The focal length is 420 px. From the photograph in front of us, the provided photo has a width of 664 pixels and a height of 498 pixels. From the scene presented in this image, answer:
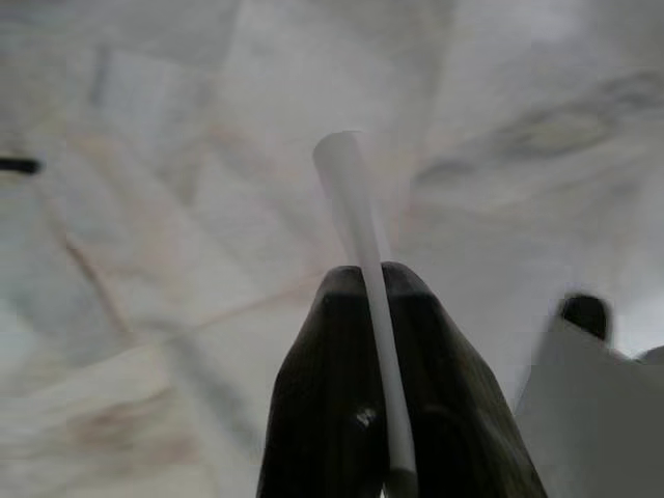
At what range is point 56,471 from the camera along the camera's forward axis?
780mm

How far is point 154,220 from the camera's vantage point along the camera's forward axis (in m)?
0.758

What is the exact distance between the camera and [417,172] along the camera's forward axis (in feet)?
2.083

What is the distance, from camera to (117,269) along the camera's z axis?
2.508 ft

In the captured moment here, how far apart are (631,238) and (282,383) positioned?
2.288 ft

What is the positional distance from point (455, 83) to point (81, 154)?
26.66 inches

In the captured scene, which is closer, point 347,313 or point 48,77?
point 347,313

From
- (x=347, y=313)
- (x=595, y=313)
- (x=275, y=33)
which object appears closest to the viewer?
(x=347, y=313)

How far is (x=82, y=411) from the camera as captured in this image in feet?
2.538

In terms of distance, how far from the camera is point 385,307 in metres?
0.072

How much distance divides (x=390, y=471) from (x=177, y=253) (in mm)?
739

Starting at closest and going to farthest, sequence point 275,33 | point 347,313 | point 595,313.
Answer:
point 347,313
point 595,313
point 275,33

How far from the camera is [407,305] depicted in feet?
0.238

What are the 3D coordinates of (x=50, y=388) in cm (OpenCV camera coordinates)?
(-52.6, 26.4, 78.1)

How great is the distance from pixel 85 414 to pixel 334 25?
2.726ft

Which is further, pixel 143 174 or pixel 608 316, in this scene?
pixel 143 174

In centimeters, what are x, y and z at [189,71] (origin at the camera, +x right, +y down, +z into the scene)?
(-26.1, -32.3, 76.5)

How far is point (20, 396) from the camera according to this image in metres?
0.787

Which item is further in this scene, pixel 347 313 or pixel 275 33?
pixel 275 33

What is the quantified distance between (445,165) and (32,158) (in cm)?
75.1

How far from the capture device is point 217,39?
2.499 feet

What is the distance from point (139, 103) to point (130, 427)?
59.6 cm

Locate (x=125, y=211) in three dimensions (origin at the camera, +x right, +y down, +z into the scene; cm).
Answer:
(-38.0, -6.7, 76.8)
